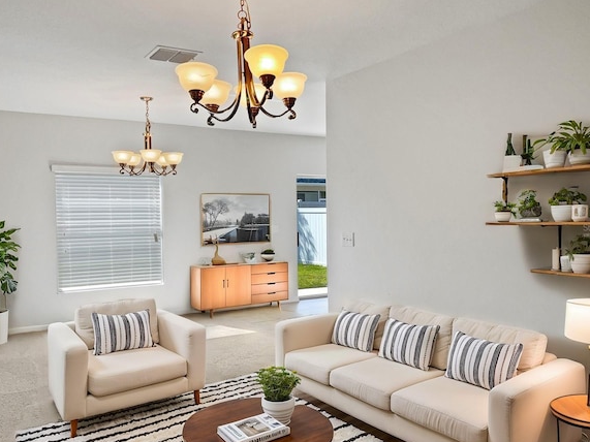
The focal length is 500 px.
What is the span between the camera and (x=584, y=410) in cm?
247

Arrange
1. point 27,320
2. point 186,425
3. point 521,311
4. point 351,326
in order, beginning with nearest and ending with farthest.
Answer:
1. point 186,425
2. point 521,311
3. point 351,326
4. point 27,320

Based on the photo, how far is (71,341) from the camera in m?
3.30

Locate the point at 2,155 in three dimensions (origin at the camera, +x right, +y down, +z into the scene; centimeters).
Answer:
(-347, -78, 591)

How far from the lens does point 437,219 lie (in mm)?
3735

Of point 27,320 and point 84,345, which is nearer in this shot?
point 84,345

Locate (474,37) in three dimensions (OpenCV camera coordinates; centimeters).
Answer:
(123, -126, 345)

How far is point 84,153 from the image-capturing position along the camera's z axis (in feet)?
21.0

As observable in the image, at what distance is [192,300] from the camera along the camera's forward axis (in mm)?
7187

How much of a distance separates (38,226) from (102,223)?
771 millimetres

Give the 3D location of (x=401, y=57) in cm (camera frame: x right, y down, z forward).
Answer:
(85, -130, 400)

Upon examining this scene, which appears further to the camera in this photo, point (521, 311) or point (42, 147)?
point (42, 147)

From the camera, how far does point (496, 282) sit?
3328 mm

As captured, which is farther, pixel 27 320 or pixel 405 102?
pixel 27 320

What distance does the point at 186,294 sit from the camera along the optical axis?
718 cm

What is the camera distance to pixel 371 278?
432cm

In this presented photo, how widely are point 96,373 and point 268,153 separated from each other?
5.11m

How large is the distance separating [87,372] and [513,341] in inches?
107

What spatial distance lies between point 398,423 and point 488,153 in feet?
6.08

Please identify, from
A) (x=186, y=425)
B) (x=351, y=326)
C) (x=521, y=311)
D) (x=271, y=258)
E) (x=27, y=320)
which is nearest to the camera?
(x=186, y=425)

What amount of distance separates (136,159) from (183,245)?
5.99 feet

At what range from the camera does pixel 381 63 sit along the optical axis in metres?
4.17

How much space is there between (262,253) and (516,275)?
4.96m
